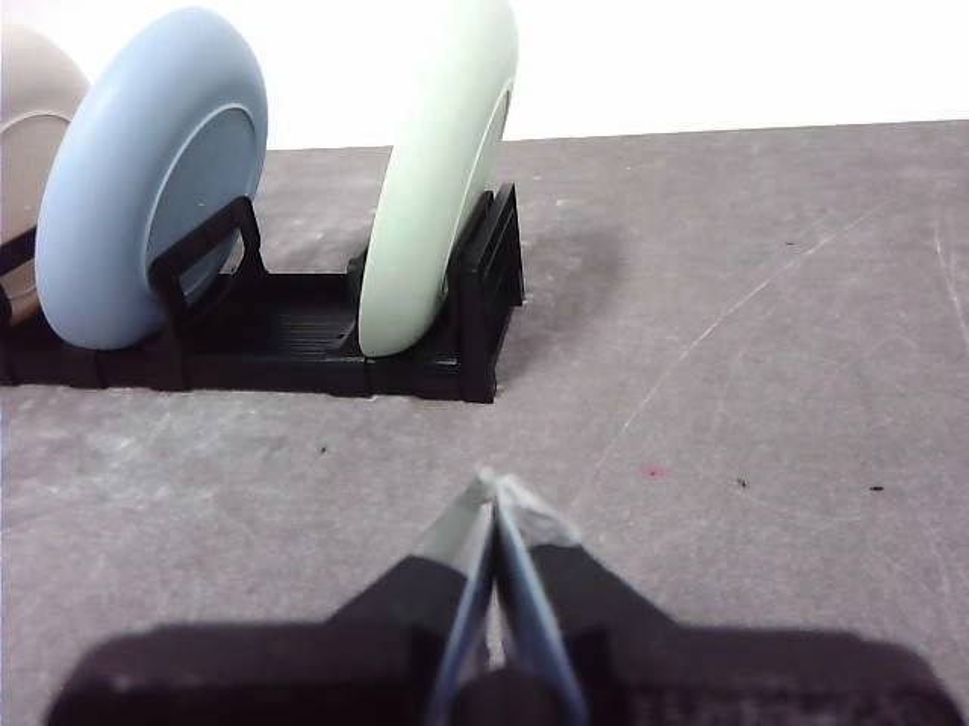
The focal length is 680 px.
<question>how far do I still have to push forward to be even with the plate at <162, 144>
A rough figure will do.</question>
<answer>0.22 metres.</answer>
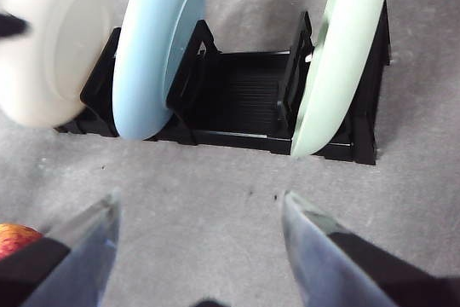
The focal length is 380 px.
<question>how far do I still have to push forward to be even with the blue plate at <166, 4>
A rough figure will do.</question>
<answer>0.18 metres.</answer>
